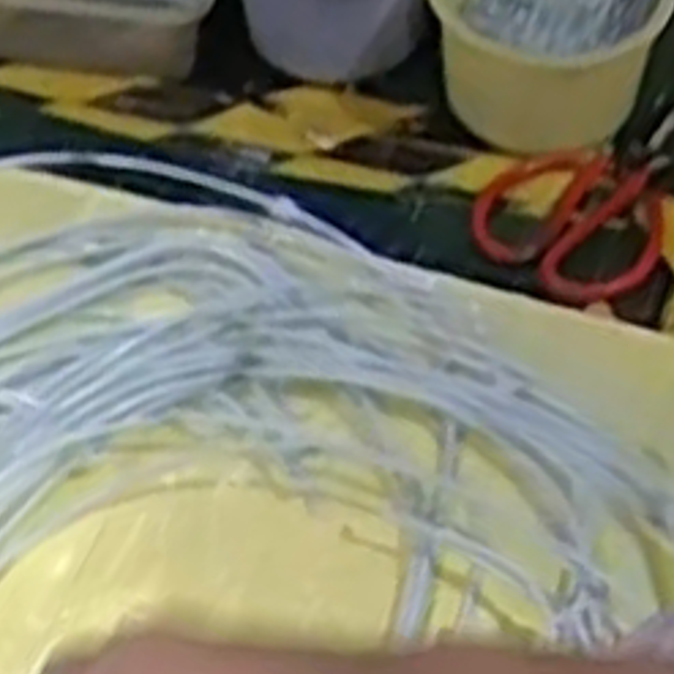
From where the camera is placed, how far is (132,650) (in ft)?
0.88

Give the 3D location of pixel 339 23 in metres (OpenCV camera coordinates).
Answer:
(0.002, -0.184, 1.029)

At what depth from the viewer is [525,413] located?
0.88 m

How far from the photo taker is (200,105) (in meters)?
1.05

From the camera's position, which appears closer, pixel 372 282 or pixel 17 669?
pixel 17 669

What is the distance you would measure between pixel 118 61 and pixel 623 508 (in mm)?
448

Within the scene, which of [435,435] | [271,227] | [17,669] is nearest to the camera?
[17,669]

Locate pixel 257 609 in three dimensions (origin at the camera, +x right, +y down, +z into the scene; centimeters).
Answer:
(-3.9, 13.2, 82.2)

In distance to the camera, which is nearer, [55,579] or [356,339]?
[55,579]

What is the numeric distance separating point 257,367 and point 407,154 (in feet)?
0.65

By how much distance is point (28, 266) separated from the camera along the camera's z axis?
956mm

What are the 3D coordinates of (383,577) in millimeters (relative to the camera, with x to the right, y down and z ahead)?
(23, 116, 823)

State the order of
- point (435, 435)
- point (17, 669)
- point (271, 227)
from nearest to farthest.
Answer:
point (17, 669) → point (435, 435) → point (271, 227)

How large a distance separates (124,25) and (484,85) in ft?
0.73

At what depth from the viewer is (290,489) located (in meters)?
0.87

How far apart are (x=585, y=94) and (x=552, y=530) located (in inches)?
11.79

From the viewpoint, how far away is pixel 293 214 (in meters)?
1.00

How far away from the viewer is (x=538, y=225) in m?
1.00

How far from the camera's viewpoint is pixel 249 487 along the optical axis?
878 mm

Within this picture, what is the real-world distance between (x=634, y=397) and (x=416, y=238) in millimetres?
172

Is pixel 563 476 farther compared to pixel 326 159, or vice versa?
pixel 326 159

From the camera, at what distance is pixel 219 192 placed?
3.336ft

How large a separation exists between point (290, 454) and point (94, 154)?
0.829 ft
